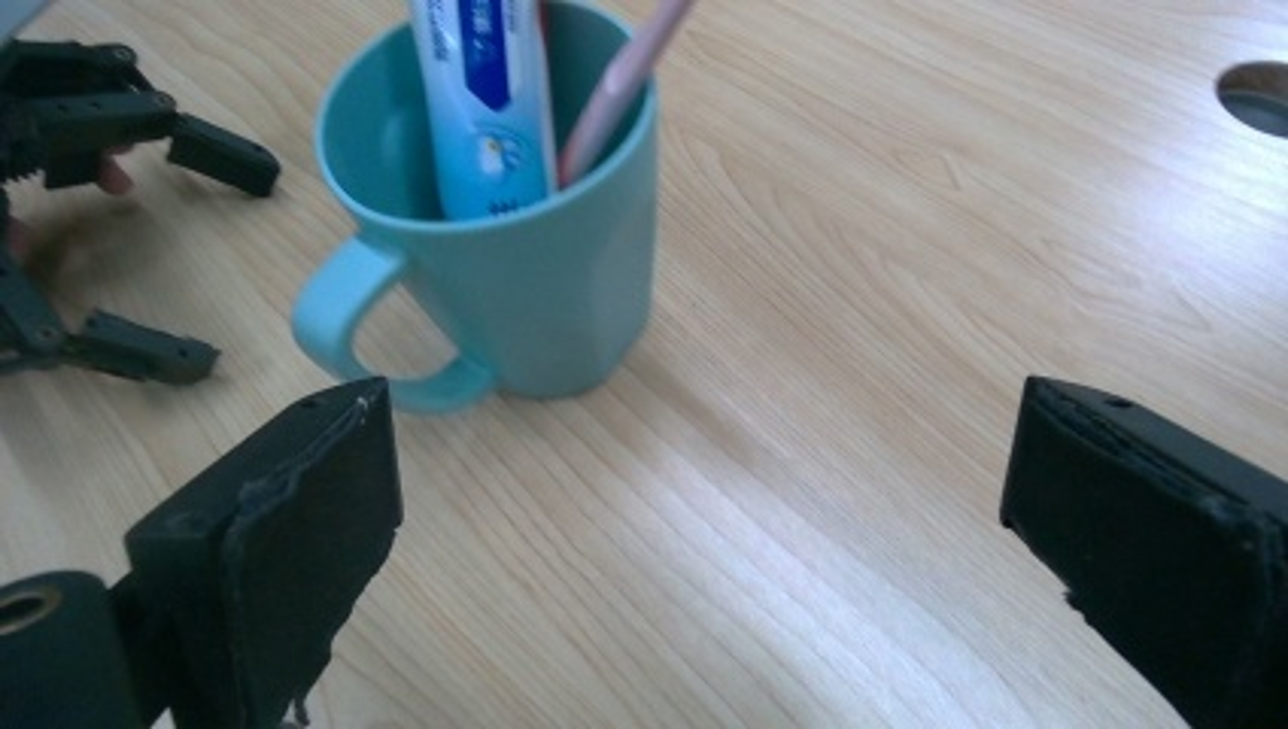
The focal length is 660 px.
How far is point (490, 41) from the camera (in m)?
0.16
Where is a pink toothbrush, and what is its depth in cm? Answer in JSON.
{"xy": [633, 65], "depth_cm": 15.8}
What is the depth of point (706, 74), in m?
0.31
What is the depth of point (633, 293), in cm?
20.7
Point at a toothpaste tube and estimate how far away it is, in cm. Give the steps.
Location: (481, 44)
Opposite edges: (429, 111), (549, 96)
Apparent span = sqrt((549 - 429)^2 + (111 - 96)^2) = 121 px
True span: about 3.1 cm
Depth = focal length * true span / apparent span = 660 * 3.1 / 121 = 16.9 cm
